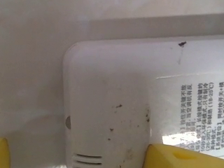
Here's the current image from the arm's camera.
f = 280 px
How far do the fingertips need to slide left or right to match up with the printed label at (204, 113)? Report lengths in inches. 1.7 in right.
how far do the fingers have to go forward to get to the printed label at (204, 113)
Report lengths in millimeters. 6 mm.
